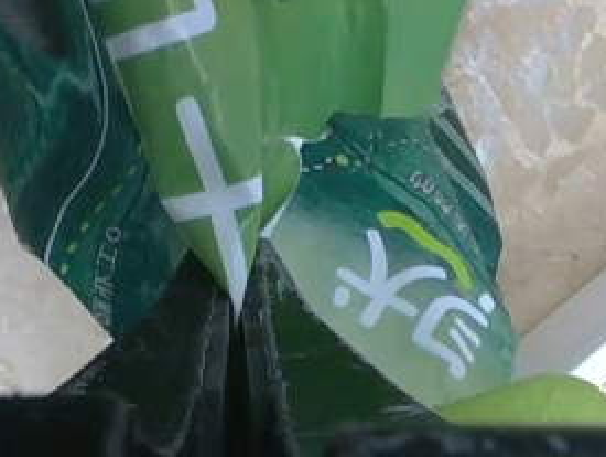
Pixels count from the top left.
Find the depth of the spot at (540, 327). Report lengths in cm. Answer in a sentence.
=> From the lens, the spot at (540, 327) is about 31.1 cm away.
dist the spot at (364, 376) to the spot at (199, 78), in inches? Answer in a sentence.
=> Taking depth into account, the spot at (364, 376) and the spot at (199, 78) are 1.7 in apart.
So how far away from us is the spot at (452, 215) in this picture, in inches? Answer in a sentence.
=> The distance from the camera to the spot at (452, 215) is 7.6 in.
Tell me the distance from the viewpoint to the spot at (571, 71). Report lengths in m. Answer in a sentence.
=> The spot at (571, 71) appears at a camera distance of 0.321 m.
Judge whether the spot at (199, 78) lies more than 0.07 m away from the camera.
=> yes
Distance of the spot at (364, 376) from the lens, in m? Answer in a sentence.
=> The spot at (364, 376) is at a depth of 0.089 m.
